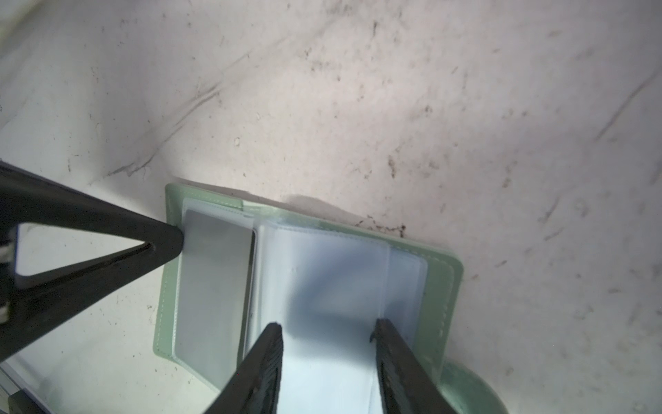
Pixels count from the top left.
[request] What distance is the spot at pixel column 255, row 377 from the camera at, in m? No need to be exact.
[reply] 0.07 meters.
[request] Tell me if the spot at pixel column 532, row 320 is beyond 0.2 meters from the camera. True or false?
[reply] False.
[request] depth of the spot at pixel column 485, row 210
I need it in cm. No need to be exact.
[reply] 8 centimeters.
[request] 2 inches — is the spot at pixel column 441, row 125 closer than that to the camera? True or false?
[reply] False.
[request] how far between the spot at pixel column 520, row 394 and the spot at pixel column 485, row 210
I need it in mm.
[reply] 65 millimeters.
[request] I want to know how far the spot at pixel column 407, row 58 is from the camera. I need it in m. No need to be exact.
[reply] 0.09 meters.
